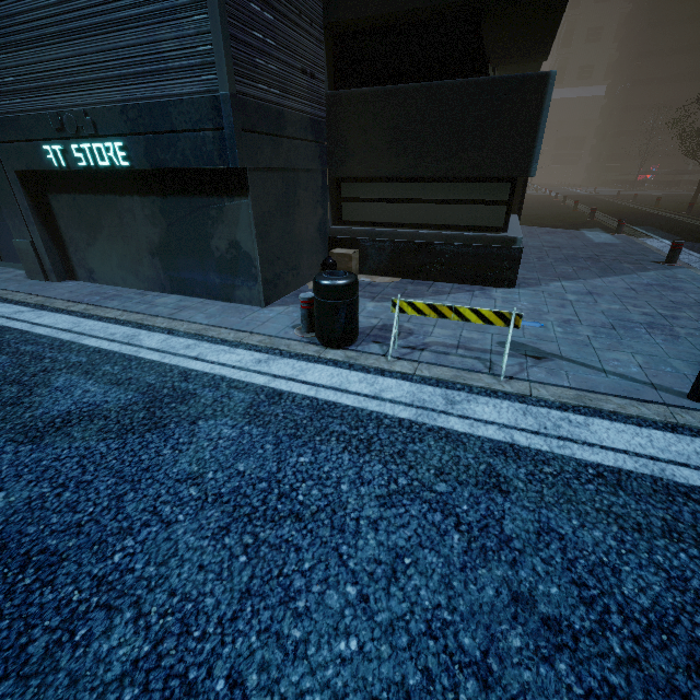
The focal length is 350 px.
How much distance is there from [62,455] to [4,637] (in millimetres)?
1465

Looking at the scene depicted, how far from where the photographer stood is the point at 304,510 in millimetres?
2479

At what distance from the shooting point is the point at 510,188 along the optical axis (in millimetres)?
6688

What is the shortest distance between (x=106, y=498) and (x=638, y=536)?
12.1 feet

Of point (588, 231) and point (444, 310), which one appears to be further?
point (588, 231)

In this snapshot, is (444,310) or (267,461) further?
(444,310)

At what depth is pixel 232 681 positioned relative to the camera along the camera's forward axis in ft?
5.39

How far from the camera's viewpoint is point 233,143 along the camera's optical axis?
4.63m

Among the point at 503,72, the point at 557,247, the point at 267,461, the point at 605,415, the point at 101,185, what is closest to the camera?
the point at 267,461

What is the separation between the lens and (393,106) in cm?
649

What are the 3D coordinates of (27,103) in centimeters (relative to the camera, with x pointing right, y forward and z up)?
(-536, 583, 411)

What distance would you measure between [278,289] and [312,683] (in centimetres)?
559

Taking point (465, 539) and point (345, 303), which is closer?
point (465, 539)

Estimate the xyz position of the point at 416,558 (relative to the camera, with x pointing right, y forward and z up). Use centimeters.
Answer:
(41, 216, -129)

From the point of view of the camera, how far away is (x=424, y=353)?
450cm

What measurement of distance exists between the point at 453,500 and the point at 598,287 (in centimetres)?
665

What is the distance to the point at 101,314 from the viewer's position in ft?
19.4

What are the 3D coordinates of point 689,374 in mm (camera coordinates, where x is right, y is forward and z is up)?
(3885, 4004, -282)

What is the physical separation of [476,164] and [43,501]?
7.45 metres

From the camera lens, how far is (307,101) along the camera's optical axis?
6.30 metres

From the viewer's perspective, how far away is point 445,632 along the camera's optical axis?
1.81 m

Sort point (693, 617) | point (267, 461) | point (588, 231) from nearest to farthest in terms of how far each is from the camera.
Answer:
1. point (693, 617)
2. point (267, 461)
3. point (588, 231)

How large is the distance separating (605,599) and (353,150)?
7567 mm
